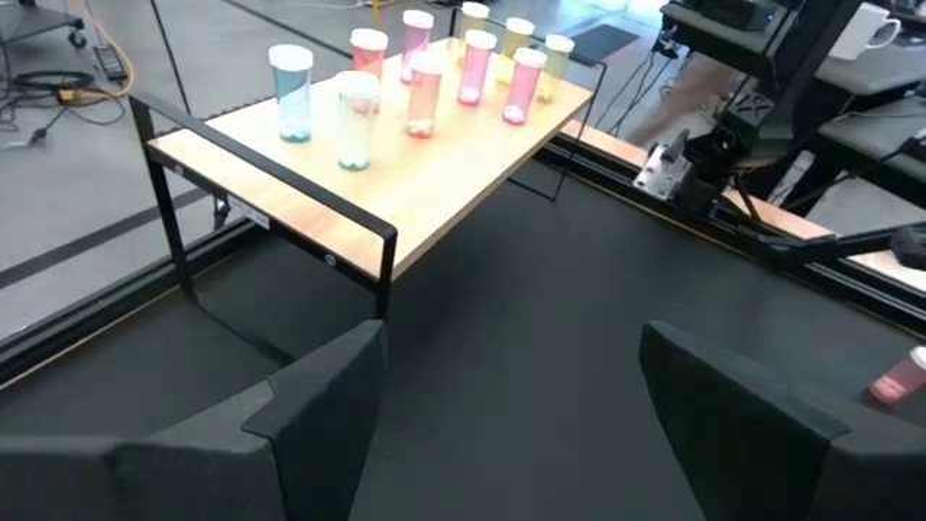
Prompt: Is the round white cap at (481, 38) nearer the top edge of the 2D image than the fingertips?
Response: yes

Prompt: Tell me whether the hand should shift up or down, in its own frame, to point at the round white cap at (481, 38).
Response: up

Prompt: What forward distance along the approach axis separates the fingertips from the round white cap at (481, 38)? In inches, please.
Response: 14.4 inches

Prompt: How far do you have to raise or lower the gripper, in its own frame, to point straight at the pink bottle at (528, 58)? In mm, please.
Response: 86 millimetres up

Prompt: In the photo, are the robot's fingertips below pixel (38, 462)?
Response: no

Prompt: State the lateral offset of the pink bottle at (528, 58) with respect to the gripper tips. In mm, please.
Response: 43 millimetres right

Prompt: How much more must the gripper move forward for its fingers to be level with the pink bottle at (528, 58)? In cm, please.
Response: 35.3 centimetres

